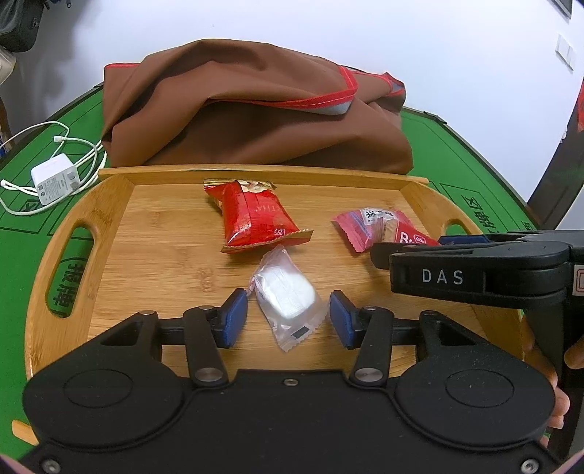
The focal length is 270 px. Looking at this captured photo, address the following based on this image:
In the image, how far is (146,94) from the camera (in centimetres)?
22.6

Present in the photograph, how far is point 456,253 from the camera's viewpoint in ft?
0.346

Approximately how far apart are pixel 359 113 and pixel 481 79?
719 mm

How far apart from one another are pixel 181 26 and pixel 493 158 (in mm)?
1117

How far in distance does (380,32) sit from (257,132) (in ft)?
1.867

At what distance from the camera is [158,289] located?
0.542 ft

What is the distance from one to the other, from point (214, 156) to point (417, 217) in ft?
0.724

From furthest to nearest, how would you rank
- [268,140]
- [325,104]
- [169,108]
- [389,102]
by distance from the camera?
[389,102] → [268,140] → [325,104] → [169,108]

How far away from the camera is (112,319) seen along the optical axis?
0.141 metres

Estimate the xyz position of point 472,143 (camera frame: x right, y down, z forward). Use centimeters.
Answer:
(63.6, -30.4, 76.4)

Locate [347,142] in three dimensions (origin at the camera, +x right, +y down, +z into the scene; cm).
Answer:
(5.7, -8.9, 26.2)

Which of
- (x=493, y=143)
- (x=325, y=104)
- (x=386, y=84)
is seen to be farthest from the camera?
(x=493, y=143)

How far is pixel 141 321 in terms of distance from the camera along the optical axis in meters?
0.086

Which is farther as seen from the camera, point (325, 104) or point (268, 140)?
point (268, 140)

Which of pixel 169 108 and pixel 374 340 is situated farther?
pixel 169 108

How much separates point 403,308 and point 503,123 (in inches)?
38.00

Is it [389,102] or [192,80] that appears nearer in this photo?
[192,80]

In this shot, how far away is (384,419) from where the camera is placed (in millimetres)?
44

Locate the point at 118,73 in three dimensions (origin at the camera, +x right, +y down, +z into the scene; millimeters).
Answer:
(-367, -335, 421)

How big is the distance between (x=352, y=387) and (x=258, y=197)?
0.514 feet

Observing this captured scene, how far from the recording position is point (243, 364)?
0.462 feet

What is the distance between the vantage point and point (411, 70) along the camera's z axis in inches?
23.94

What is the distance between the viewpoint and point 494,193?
0.400 m
